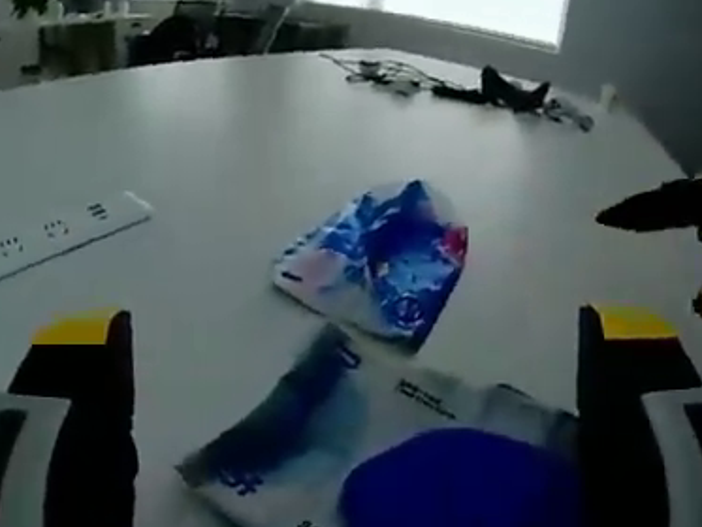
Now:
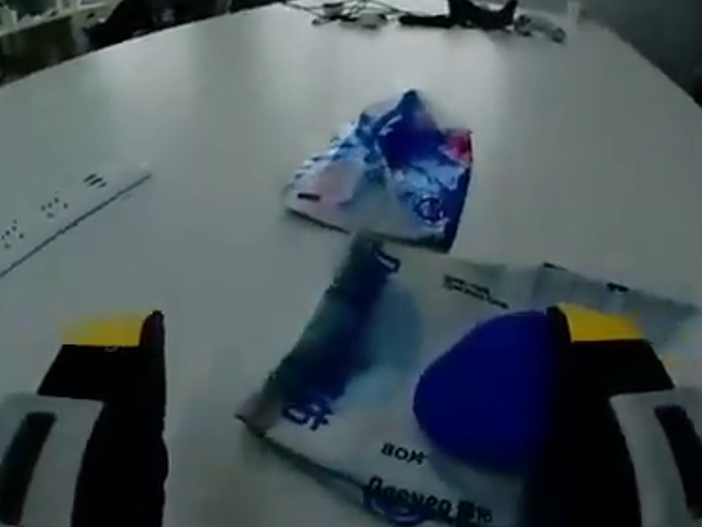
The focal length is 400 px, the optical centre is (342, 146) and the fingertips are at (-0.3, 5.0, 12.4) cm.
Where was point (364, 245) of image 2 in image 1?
[328, 339]
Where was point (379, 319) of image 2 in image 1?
[327, 410]
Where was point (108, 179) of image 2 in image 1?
[110, 213]
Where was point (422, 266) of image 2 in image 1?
[381, 367]
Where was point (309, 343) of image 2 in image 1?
[254, 421]
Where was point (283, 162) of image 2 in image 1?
[284, 228]
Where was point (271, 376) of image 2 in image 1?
[214, 441]
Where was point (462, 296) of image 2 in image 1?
[412, 402]
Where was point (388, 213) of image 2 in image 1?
[364, 307]
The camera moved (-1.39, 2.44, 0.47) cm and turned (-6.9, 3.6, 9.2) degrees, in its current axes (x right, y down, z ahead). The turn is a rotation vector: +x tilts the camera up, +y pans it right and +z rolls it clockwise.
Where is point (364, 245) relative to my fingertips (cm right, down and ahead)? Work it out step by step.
Same point in image 1: (328, 339)
Lens distortion: too large to triangulate
Depth ≈ 17.0 cm
Right of the camera = (x - centre x) × depth / focal length = (364 - 342) × 17.0 / 400 = 0.9 cm
Down from the camera = (y - centre y) × depth / focal length = (245 - 146) × 17.0 / 400 = 4.2 cm
Offset = (right, down, depth) - fingertips = (0.9, 4.2, 17.0) - (-0.3, 5.0, 12.4) = (1.2, -0.8, 4.6) cm
Between the fingers? no
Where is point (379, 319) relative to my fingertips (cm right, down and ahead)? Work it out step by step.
Same point in image 1: (327, 410)
Lens distortion: noticeable, but triangulation still works here
Without the rotation = (327, 410) rotated by (6.9, -3.6, -9.2) degrees = (340, 347)
Shift in x = 340 - 379 = -39 px
Pixels from centre = 340 - 342 = -2 px
Depth = (focal length × move right - pixels from centre × move ahead) / shift = (400 × (-1.39) - (-2) × 0.47) / (-39) = (-556 - (-0.94)) / (-39) = -555.06 / (-39) = 14.2 cm
Right of the camera ≈ 1.4 cm
Down from the camera ≈ 6.6 cm
Offset = (right, down, depth) - fingertips = (1.4, 6.6, 14.2) - (-0.3, 5.0, 12.4) = (1.7, 1.6, 1.8) cm
Between the fingers? no
